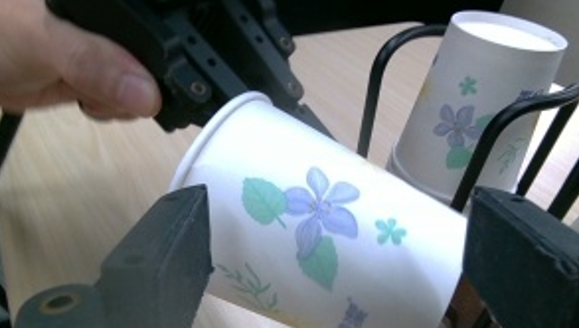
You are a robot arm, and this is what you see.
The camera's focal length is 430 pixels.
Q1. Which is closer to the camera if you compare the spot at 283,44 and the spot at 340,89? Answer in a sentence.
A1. The spot at 283,44 is closest.

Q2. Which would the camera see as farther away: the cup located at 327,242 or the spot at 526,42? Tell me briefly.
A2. Farther: the spot at 526,42

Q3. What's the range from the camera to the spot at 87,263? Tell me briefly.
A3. Looks like 9.8 in.

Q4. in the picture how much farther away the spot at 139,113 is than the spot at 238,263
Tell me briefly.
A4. Roughly 1.1 in farther from the camera.

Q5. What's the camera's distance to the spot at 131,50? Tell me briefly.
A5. Somewhere near 5.9 in.

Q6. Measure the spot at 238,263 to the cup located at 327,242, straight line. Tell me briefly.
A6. About 1.0 in.

